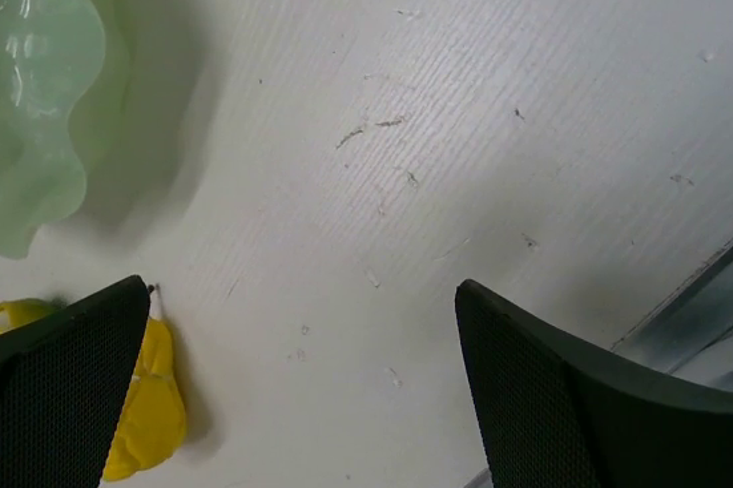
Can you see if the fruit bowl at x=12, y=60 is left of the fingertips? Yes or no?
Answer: yes
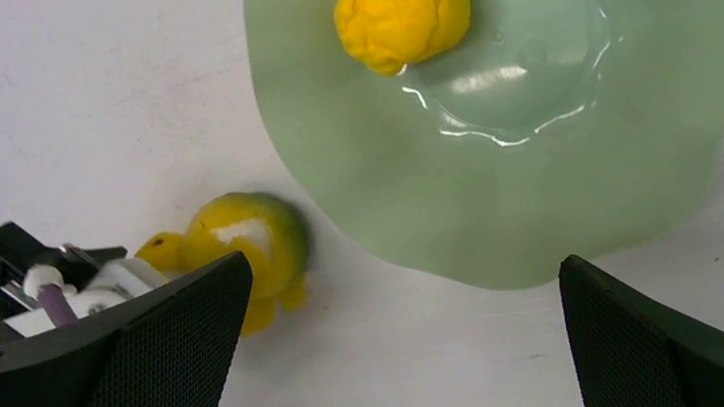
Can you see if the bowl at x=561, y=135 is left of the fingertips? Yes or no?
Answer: no
